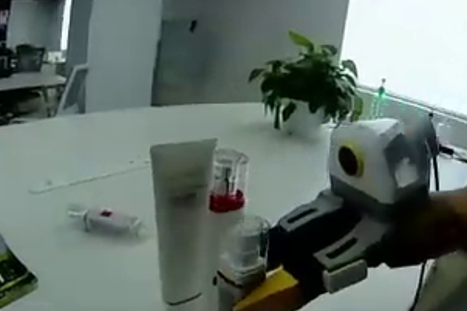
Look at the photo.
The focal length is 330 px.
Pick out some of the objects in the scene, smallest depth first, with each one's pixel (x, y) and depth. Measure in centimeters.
small white packet: [109, 220]; 42.2 cm
green potted plant: [310, 88]; 103.7 cm
green plastic bottle: [378, 104]; 164.4 cm
gray mesh chair: [73, 101]; 180.1 cm
gray mesh chair: [30, 59]; 278.6 cm

